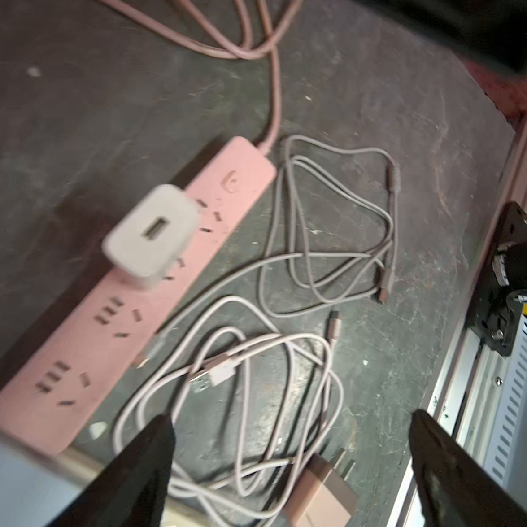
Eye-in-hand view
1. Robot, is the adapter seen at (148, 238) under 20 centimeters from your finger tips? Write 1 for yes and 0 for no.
1
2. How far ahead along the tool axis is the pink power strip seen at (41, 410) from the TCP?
5.0 centimeters.
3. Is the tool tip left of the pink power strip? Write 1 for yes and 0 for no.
0
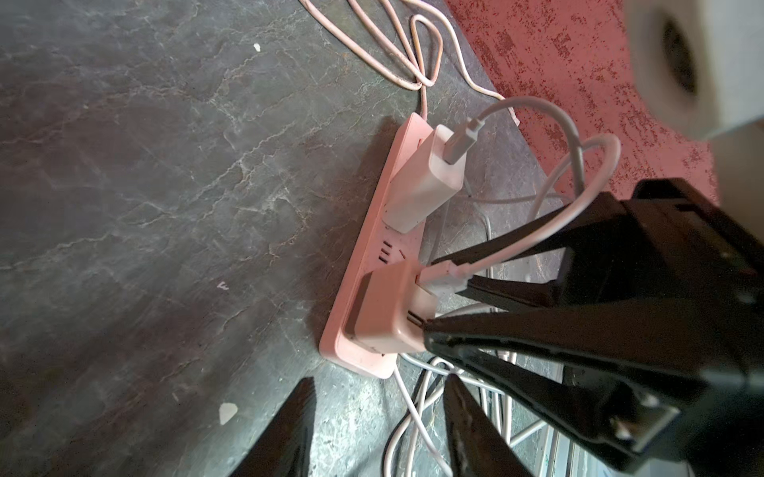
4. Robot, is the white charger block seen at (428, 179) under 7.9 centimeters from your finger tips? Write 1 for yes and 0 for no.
0
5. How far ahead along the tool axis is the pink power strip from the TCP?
10.5 centimeters.
